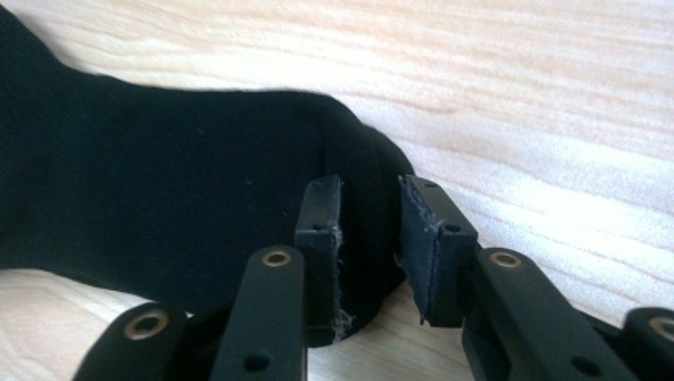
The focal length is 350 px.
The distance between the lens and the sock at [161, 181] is 13 cm.
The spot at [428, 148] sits 13 cm from the camera.
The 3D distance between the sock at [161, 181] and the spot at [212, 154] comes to 2 cm.
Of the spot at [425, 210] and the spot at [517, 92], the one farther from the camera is the spot at [517, 92].
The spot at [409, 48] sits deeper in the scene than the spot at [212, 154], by 2 cm.
